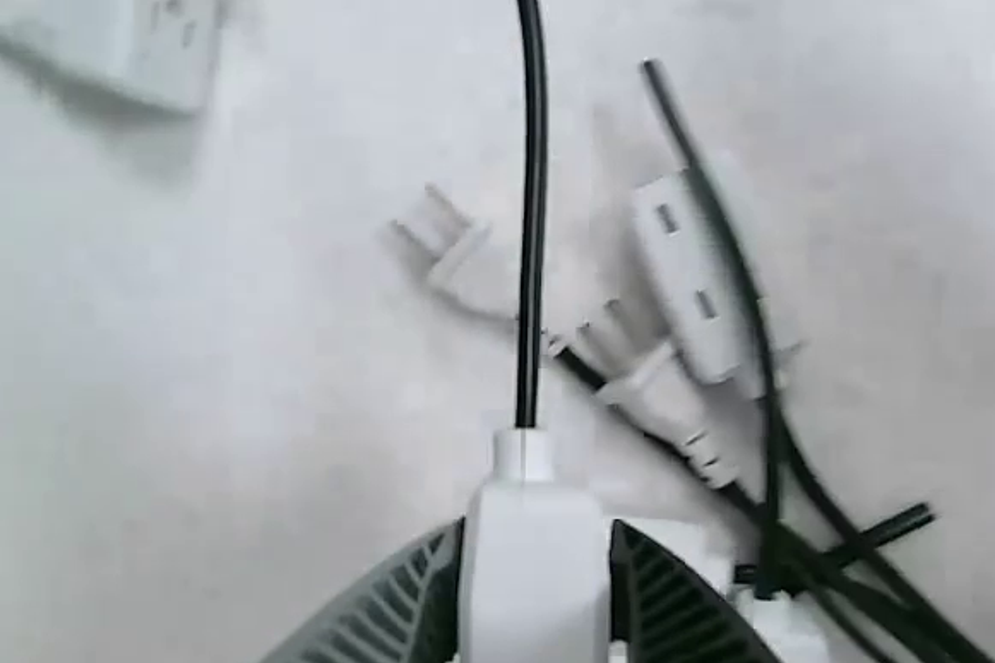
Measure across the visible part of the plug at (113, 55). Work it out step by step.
Real size ≈ 4.1 cm
Endpoints: (33, 55), (216, 55)
Apparent size = 216 - 33 = 183 px
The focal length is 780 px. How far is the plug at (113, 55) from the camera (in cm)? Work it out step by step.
Distance from the camera = focal length · real size / apparent size = 780 · 4.1 / 183 = 17.5 cm
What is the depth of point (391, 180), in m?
0.185
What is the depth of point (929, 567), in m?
0.188
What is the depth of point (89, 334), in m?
0.205
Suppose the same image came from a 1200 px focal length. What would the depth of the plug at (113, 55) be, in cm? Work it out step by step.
Distance from the camera = focal length · real size / apparent size = 1200 · 4.1 / 183 = 26.9 cm
